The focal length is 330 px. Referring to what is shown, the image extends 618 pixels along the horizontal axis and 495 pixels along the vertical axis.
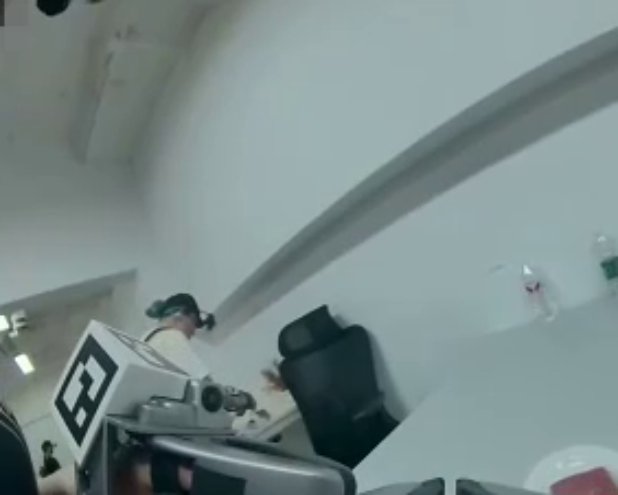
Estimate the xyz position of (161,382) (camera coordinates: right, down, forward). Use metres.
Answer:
(-0.099, 0.079, 0.212)

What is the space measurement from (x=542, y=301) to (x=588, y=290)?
0.163 metres

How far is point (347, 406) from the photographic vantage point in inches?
55.40

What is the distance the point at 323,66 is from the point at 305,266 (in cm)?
89.7

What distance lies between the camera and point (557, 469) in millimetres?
227

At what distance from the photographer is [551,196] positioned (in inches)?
34.13

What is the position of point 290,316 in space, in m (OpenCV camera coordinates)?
(-0.111, 0.371, 1.879)

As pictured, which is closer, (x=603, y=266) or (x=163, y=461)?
(x=163, y=461)

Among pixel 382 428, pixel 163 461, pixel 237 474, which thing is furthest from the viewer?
pixel 382 428

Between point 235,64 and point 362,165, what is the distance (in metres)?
1.051

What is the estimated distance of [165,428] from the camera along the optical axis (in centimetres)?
18.7

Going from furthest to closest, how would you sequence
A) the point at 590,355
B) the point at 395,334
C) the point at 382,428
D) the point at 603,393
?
1. the point at 395,334
2. the point at 382,428
3. the point at 590,355
4. the point at 603,393

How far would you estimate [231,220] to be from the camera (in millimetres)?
1945

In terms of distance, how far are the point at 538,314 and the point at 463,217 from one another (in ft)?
1.434

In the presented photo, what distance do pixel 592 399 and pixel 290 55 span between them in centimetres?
167.3

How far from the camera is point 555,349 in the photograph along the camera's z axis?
0.575m

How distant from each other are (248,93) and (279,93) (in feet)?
0.804

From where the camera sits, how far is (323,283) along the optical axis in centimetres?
165.9

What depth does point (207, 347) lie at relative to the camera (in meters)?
2.726

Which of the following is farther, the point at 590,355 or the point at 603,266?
the point at 603,266

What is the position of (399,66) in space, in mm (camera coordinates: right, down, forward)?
(265, -635, 1109)

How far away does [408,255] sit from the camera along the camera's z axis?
1.286m

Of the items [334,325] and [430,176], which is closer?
[430,176]
